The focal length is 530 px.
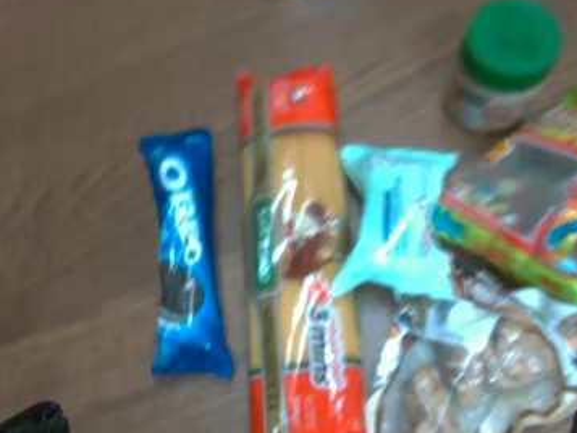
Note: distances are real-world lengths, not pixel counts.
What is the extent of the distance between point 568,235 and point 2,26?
53.2cm

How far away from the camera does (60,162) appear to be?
1.528ft

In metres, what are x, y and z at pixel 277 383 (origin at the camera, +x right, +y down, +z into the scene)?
(-0.007, 0.112, 0.346)

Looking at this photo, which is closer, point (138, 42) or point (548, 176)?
point (548, 176)

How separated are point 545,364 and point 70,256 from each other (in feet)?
1.194

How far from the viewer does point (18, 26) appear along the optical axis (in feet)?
1.717

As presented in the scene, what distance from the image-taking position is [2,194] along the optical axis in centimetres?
46.2

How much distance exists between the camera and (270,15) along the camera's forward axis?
493 millimetres

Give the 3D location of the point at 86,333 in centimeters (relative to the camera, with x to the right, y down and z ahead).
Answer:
(-15.6, 9.1, 41.0)

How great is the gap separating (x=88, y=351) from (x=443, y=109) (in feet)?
1.133

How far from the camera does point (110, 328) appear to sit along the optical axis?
40.9cm

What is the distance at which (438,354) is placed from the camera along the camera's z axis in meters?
0.349

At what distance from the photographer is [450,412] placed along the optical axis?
32.9cm

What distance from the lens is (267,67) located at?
1.557 ft

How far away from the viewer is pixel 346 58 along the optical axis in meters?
0.468

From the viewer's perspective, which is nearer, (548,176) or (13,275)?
(548,176)

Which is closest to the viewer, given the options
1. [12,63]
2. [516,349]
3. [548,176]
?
[516,349]

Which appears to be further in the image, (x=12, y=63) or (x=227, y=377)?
(x=12, y=63)

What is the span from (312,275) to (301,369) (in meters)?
0.064

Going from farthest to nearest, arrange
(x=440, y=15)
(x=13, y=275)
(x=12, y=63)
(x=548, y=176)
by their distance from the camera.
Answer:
(x=12, y=63)
(x=440, y=15)
(x=13, y=275)
(x=548, y=176)

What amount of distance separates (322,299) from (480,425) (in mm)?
130

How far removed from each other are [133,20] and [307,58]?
0.173m

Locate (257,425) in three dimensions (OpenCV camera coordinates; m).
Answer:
(-0.020, 0.142, 0.349)
